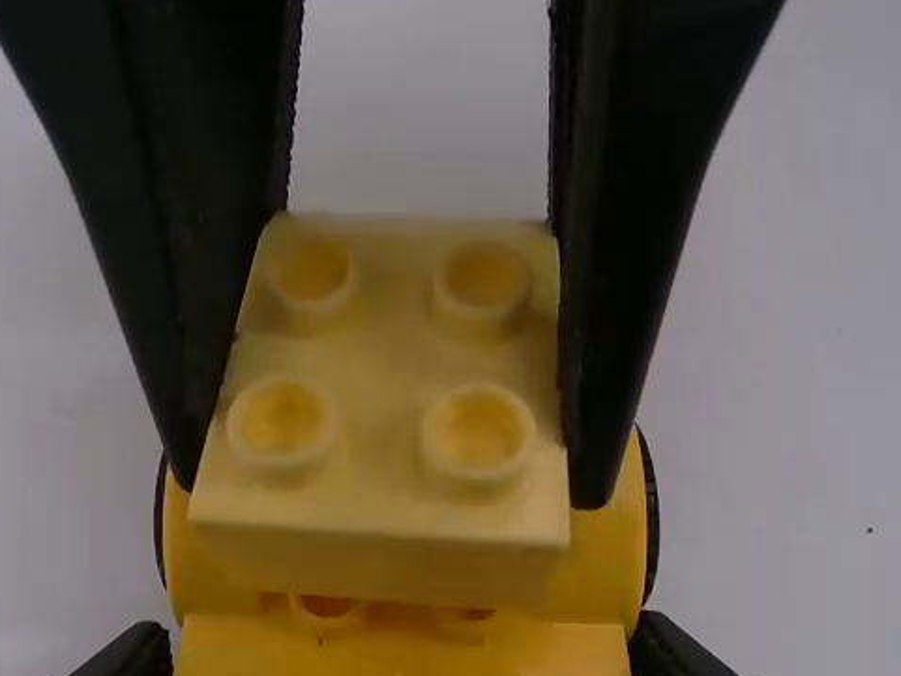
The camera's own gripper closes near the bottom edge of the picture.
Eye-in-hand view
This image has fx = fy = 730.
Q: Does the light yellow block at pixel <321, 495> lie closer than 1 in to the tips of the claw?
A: No
